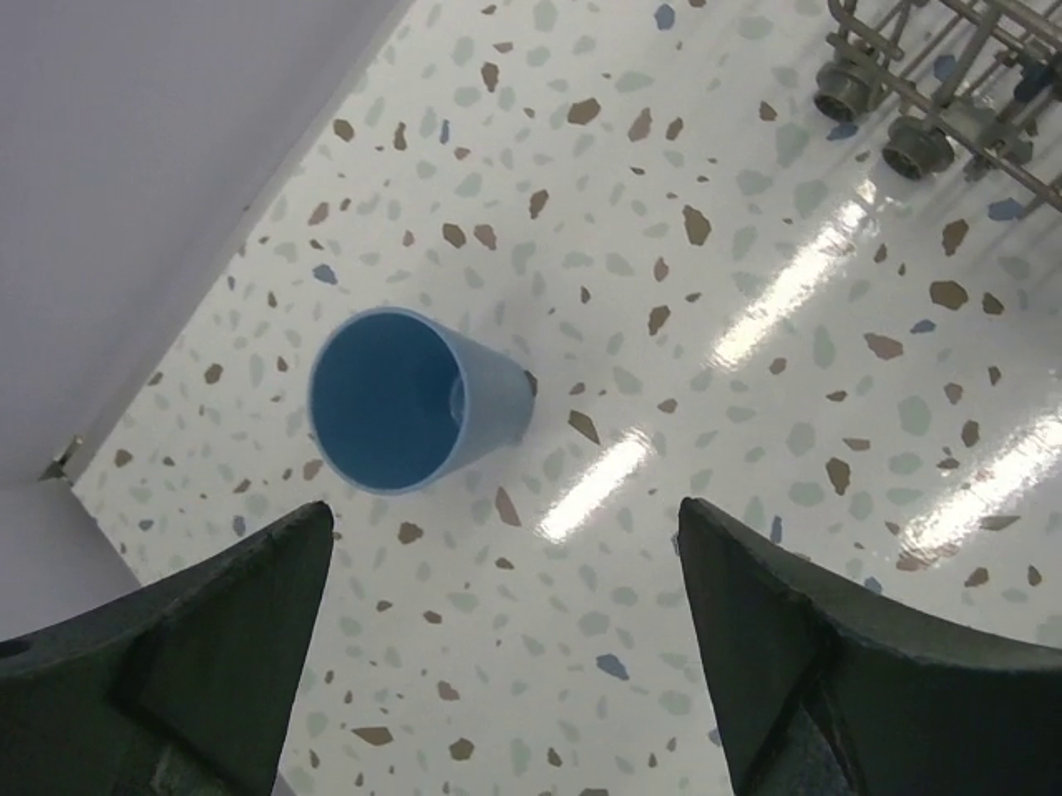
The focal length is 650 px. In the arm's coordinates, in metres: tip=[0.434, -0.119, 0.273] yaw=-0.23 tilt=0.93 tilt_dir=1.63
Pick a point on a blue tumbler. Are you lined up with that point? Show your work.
Blue tumbler: pixel (410, 398)
Where the gripper would land if lowered vertically: (676, 456)
Offset right in the picture ~ -0.146 m
Offset up in the picture ~ 0.034 m
Picture right, in the arm's axes = (cos(yaw), sin(yaw)) = (cos(-0.23), sin(-0.23)) = (0.974, -0.228)
Picture up, in the arm's axes = (-sin(yaw), cos(yaw)) = (0.228, 0.974)
Move = offset right * picture right + offset up * picture up = -0.146 * (0.974, -0.228) + 0.034 * (0.228, 0.974) = (-0.134, 0.066) m
New position = tip + move = (0.434, -0.119) + (-0.134, 0.066) = (0.300, -0.053) m
Length of the move = sqrt((-0.134)**2 + 0.066**2) = 0.149 m
Lined up (within 0.02 m)? 0.149 >= 0.02, so no
